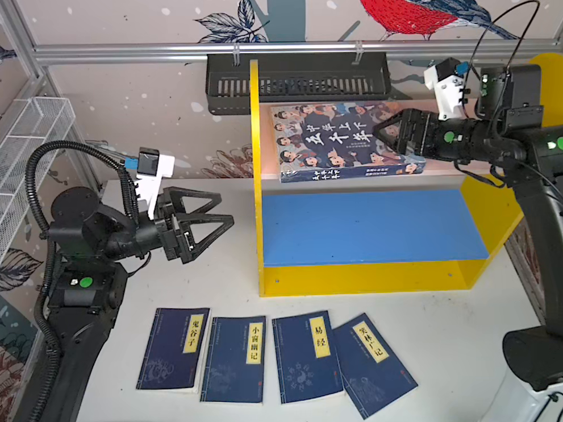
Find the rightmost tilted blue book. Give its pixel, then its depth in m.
(370, 370), 0.858 m
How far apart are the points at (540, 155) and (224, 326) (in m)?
0.692
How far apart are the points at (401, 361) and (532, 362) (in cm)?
39.6
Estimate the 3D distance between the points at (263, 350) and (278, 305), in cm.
12.3
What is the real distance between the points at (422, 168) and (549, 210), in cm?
22.8
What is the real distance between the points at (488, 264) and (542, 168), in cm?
50.9
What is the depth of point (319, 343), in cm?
88.8
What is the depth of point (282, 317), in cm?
94.5
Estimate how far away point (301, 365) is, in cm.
86.3
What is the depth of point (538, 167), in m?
0.459
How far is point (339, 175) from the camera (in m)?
0.657
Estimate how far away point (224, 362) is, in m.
0.875
